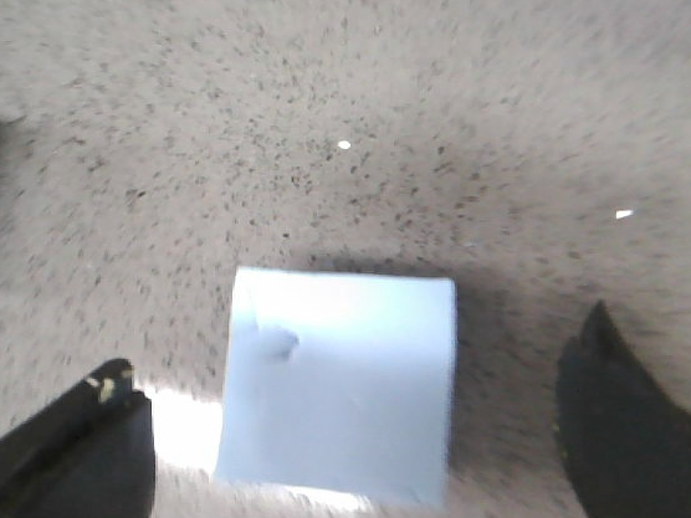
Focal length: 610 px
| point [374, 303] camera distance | 6.5in |
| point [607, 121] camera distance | 8.9in |
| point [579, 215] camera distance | 8.8in |
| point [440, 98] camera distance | 9.1in |
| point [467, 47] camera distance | 9.2in |
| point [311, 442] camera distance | 6.4in |
